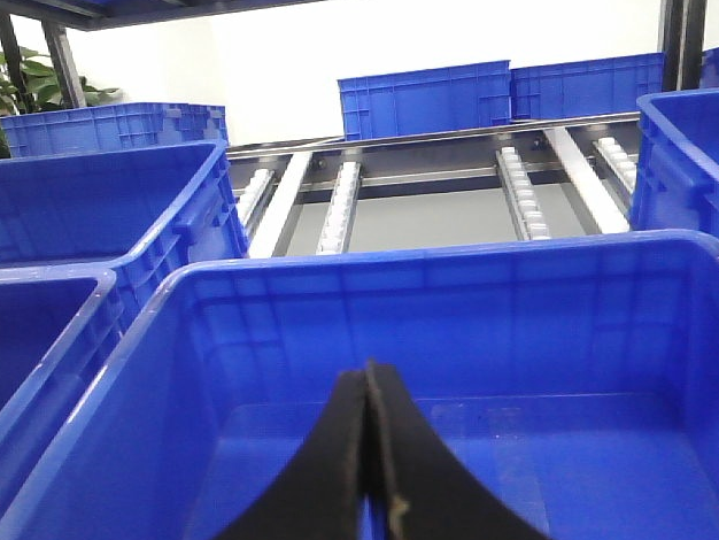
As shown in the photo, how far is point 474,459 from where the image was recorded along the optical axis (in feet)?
1.563

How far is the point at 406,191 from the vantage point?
1117 mm

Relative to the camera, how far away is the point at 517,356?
49.8cm

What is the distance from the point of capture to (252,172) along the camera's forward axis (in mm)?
1153

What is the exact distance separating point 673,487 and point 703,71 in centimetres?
172.4

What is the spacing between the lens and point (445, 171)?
3.693 feet

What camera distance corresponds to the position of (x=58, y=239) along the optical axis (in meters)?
0.866

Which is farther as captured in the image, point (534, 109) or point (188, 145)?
point (534, 109)

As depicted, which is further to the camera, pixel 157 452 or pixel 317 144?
pixel 317 144

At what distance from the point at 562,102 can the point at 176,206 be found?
1.509 meters

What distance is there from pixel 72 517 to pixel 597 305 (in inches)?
15.62

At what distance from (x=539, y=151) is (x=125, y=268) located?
0.839 meters

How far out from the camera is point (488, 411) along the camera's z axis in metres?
0.515

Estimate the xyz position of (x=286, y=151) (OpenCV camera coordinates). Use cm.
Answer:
(-15.0, -24.5, 115.9)

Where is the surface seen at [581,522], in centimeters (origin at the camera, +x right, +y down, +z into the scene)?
(16.1, 18.2, 41.8)

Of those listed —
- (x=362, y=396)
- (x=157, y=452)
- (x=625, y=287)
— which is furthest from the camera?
(x=625, y=287)

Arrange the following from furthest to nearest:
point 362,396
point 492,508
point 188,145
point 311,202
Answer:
1. point 311,202
2. point 188,145
3. point 362,396
4. point 492,508

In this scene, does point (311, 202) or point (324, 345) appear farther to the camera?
point (311, 202)

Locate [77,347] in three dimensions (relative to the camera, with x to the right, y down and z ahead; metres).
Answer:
(-0.209, 0.057, 0.423)

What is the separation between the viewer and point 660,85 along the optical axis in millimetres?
1740

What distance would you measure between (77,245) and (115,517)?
23.95 inches

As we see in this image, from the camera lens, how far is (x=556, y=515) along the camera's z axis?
0.425 meters

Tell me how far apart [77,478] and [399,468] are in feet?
1.033
